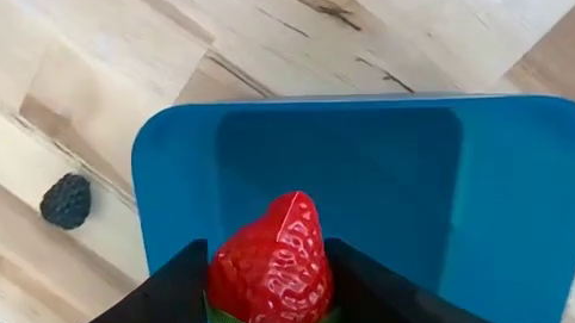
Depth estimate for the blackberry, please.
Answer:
18.6cm.
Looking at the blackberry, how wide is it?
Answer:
2.8cm.
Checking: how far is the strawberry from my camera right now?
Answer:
8.6cm.
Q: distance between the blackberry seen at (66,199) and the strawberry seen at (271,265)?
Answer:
13.5cm.
